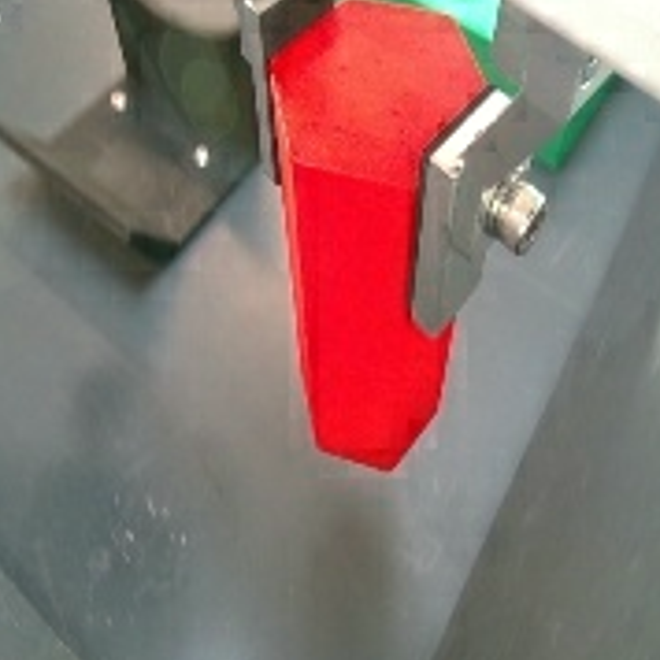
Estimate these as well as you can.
Prompt: Quick one: depth of the spot at pixel <609, 305>? A rough figure will do.
Response: 12 in.

Prompt: Quick one: depth of the spot at pixel <621, 335>? A rough figure will do.
Response: 11 in.

Prompt: Quick one: depth of the spot at pixel <409, 16>? A rough figure will do.
Response: 5 in.

Prompt: Quick one: depth of the spot at pixel <287, 454>? A rough figure will do.
Response: 11 in.

Prompt: Quick one: depth of the spot at pixel <216, 231>? A rough figure will do.
Response: 14 in.

Prompt: Quick one: depth of the spot at pixel <120, 72>? A rough figure will do.
Response: 17 in.

